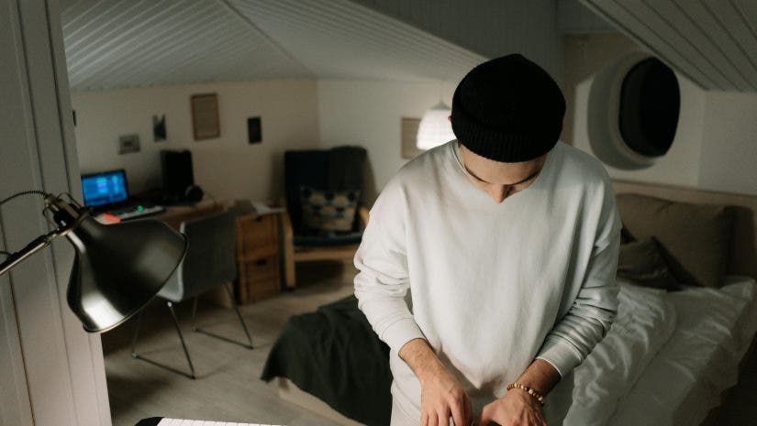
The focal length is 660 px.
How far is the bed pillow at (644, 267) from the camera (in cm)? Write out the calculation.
Endpoints: (617, 277), (675, 277)
Physical size: about 31.5 cm
Apparent size = 675 - 617 = 58 px
Distance = focal length * physical size / apparent size = 660 * 31.5 / 58 = 358.4 cm
